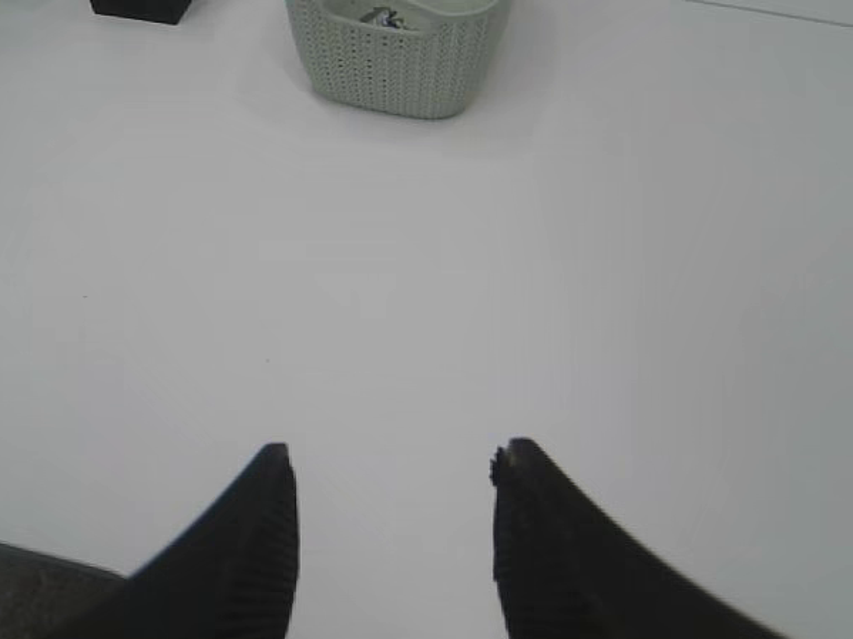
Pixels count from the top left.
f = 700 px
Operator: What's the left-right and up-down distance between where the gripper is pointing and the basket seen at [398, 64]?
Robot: The offset is 0.4 inches to the right and 1.3 inches up.
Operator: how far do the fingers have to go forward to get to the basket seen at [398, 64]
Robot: I'd say 15.4 inches.
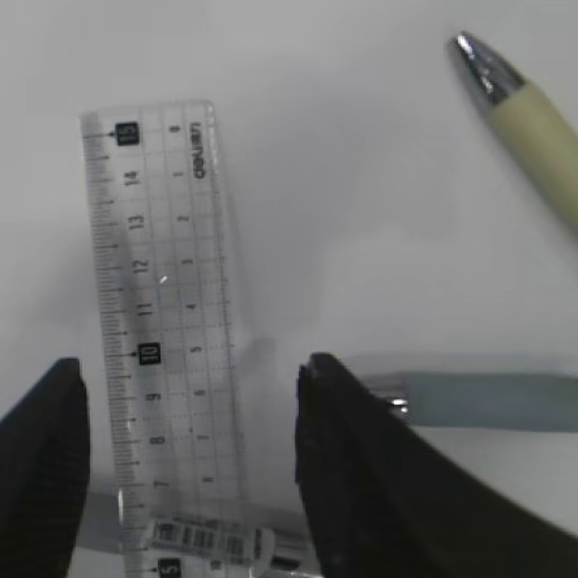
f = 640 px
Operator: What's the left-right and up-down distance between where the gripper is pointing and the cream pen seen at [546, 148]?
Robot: The offset is 2.9 inches to the right and 1.4 inches up.
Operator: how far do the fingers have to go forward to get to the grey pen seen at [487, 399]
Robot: I'd say 0.5 inches.
